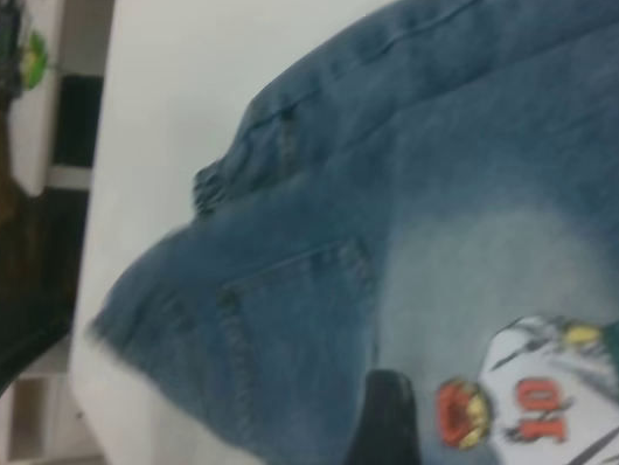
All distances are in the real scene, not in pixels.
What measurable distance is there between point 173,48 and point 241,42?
0.12m

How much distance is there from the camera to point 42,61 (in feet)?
5.16

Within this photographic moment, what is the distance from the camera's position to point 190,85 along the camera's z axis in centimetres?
55.7

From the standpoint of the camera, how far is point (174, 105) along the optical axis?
58.4 centimetres

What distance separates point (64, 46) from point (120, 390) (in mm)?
1068

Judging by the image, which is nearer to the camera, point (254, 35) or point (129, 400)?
point (254, 35)

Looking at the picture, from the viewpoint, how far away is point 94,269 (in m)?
0.76

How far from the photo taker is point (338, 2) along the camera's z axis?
1.271ft

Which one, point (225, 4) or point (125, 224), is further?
point (125, 224)

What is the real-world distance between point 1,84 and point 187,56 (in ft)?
4.85

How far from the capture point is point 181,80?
57.1 centimetres

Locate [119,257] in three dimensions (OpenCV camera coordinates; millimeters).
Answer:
(-182, 24, 689)

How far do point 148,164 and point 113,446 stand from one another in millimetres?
272

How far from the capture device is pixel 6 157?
1.75 metres

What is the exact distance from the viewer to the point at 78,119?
1.60 meters

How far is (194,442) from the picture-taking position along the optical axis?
0.52m

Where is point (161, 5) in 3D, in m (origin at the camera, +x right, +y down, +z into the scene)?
(-0.126, -0.195, 0.613)

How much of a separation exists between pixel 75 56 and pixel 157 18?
1023 millimetres

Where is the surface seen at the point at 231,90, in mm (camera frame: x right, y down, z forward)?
(-54, -99, 495)

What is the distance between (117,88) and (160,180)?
158 millimetres
